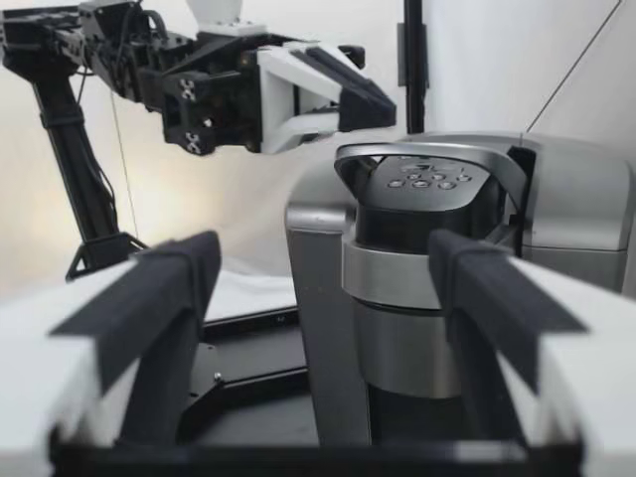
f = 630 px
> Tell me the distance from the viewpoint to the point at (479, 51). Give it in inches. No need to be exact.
Maybe 29 in.
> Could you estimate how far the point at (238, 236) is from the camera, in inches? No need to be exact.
Around 43 in.
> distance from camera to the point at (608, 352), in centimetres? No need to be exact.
About 7 cm.
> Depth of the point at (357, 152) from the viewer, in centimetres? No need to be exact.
Estimated at 38 cm.
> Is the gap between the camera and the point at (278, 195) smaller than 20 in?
nope
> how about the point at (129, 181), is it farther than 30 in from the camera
yep
